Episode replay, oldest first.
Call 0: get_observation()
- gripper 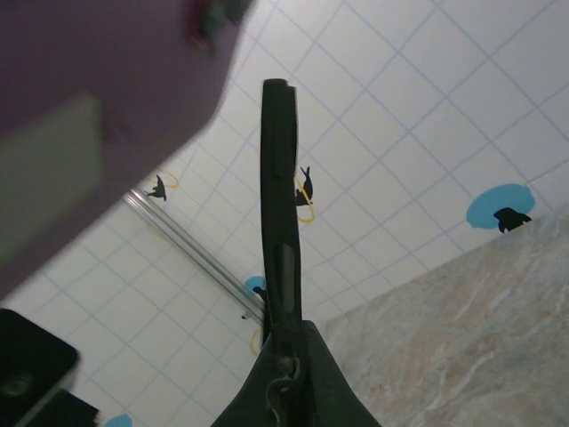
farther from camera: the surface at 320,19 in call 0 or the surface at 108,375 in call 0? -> The surface at 108,375 in call 0
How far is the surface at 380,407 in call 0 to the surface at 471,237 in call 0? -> 27.7 centimetres
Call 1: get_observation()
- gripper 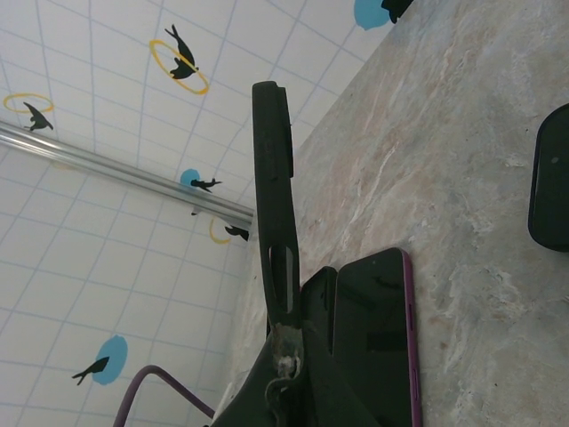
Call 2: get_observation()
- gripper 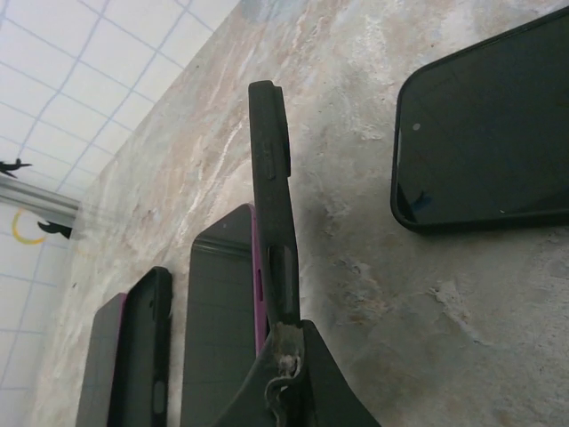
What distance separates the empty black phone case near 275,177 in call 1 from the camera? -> 10.0 centimetres
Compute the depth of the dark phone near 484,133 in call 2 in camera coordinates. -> 12.0 centimetres
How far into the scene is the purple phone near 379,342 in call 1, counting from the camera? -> 24.3 centimetres
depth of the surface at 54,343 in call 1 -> 60.6 centimetres
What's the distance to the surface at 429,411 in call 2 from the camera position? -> 11.4 centimetres
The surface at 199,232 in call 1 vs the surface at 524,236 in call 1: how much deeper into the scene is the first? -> 63.6 centimetres
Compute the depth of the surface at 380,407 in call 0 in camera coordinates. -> 41.0 centimetres
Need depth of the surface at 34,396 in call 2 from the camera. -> 44.8 centimetres
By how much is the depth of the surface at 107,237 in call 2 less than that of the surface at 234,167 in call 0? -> 21.1 centimetres
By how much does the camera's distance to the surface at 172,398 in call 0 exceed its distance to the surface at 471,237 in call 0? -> 15.2 centimetres
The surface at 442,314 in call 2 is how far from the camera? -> 12.1 centimetres
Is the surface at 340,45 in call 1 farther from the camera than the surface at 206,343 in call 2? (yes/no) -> Yes
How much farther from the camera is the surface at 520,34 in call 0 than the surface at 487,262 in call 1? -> 17.4 centimetres
